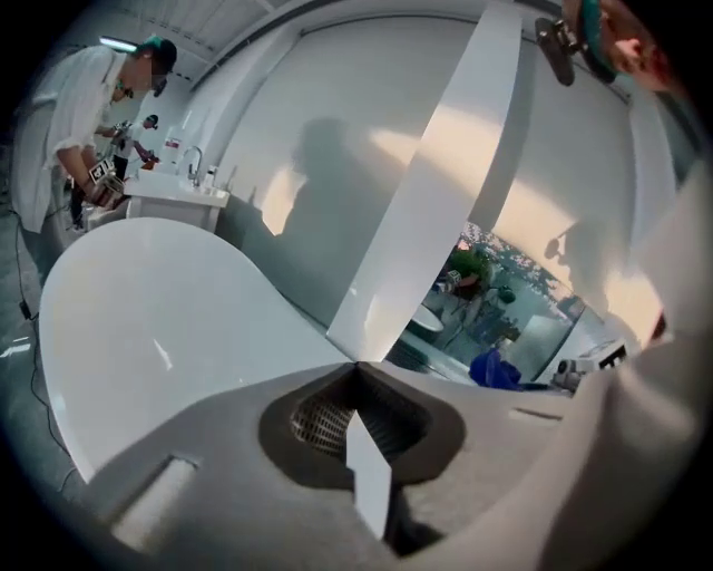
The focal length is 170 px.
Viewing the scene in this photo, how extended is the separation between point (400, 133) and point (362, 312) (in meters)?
0.682

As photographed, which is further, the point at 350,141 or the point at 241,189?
the point at 241,189

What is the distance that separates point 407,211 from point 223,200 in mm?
892

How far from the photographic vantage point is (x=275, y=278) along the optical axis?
0.820 metres

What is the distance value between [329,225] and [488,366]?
2.187 ft

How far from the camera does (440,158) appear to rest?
35.5cm

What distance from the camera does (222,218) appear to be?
96.1 centimetres

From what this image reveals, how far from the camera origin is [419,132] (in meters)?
0.478

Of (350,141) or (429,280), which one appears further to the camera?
(350,141)

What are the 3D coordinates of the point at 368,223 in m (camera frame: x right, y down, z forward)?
(0.049, -0.222, 0.605)

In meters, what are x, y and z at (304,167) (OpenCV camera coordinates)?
(-0.236, -0.543, 0.683)

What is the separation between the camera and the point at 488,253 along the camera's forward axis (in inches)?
22.34

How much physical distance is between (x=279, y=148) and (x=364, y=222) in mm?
691

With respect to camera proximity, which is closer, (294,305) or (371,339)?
(371,339)

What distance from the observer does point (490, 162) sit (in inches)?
12.08

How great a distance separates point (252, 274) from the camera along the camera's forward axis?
591 millimetres

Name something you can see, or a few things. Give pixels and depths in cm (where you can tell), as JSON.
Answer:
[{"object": "blue cloth", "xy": [494, 369], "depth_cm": 14.9}, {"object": "person", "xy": [95, 124]}, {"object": "tub", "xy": [156, 325]}]

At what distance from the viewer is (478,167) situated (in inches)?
12.71
